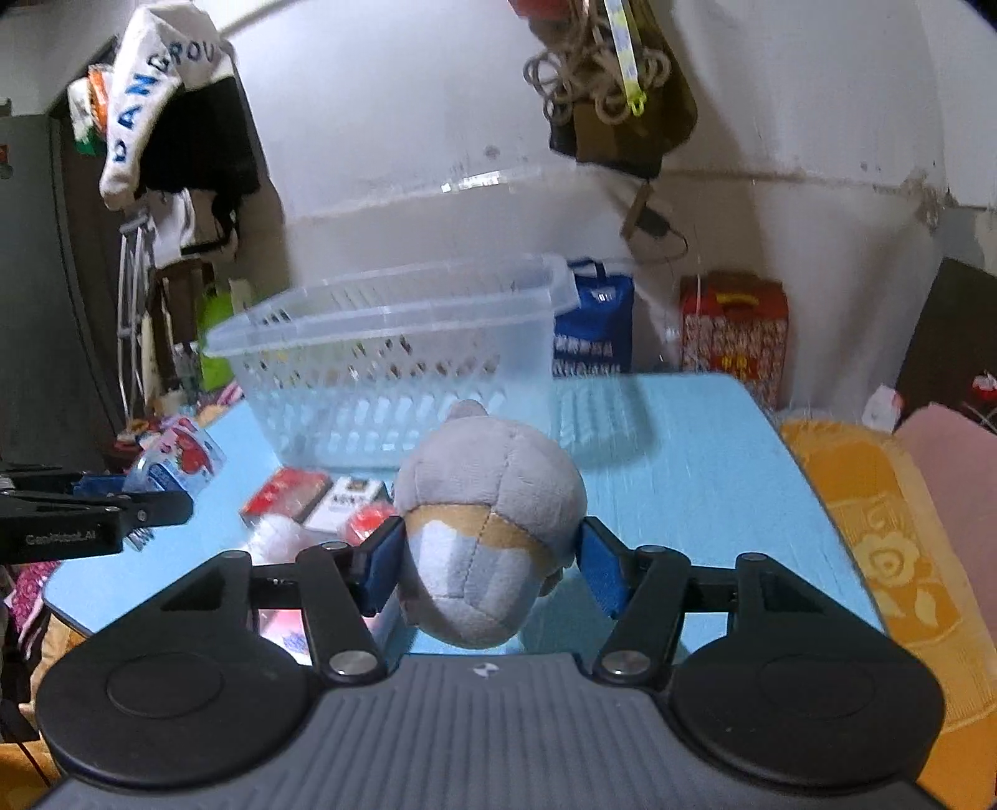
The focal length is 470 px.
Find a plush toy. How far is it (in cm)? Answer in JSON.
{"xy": [490, 499], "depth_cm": 12.1}
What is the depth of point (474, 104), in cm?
90.5
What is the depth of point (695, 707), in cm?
4.4
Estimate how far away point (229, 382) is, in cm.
112.6
